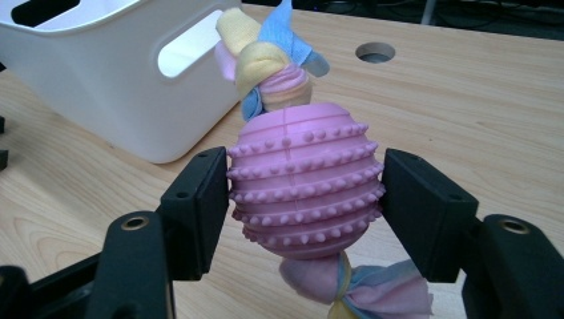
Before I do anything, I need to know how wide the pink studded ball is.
4.7 cm
